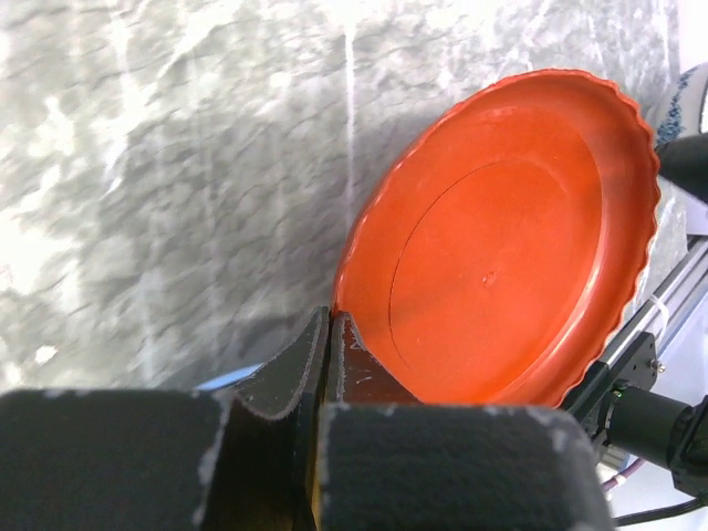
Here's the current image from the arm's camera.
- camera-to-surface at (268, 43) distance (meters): 0.194
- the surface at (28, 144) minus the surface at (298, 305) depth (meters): -0.070
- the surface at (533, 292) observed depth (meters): 0.212
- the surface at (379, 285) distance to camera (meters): 0.159
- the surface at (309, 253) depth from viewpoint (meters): 0.221
